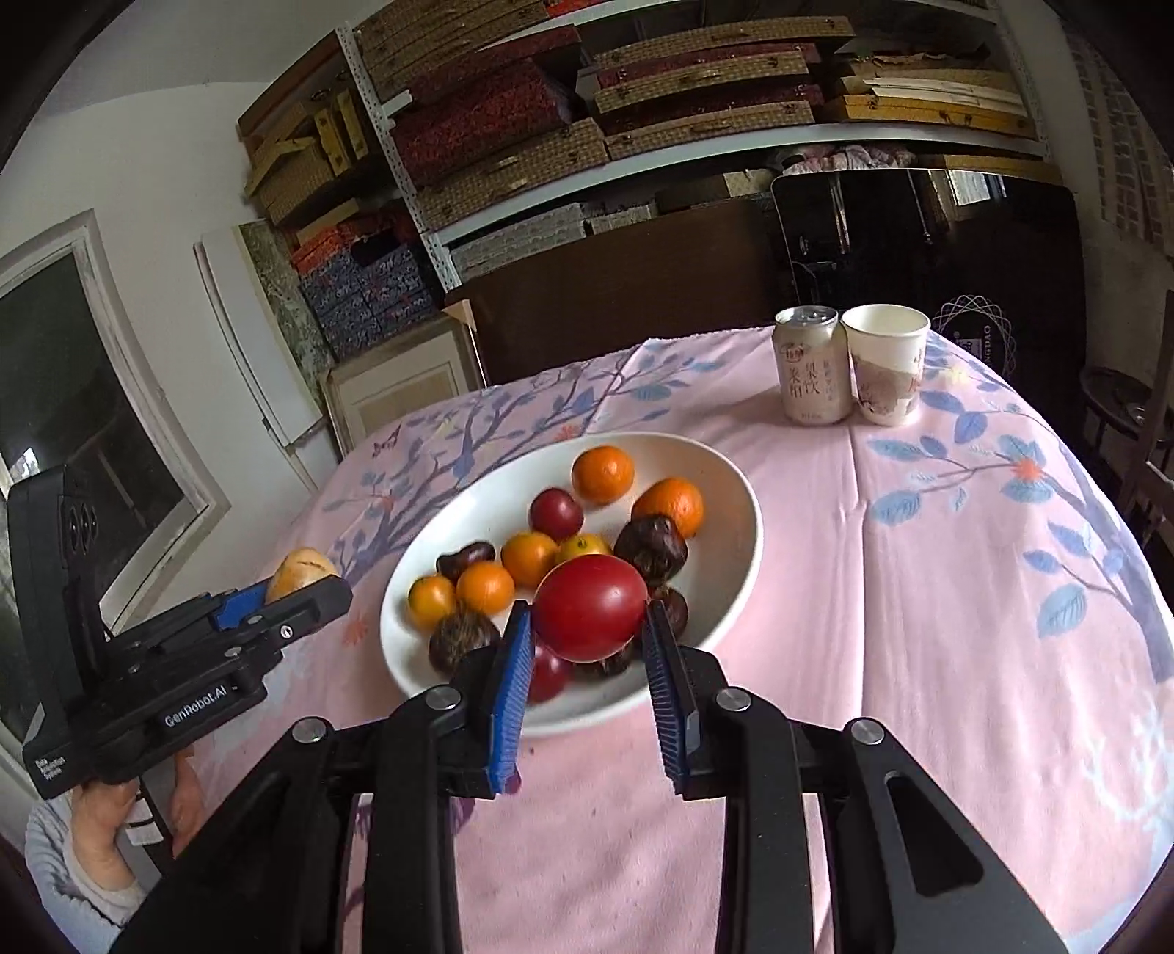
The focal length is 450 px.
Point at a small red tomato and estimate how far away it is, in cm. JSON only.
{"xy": [588, 604], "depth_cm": 11.3}
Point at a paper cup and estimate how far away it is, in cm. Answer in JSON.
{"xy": [886, 336], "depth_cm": 25.3}
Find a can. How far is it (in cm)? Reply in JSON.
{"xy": [808, 336], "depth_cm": 30.1}
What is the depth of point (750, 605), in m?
0.237
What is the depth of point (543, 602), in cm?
11.7
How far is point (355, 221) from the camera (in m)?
1.238
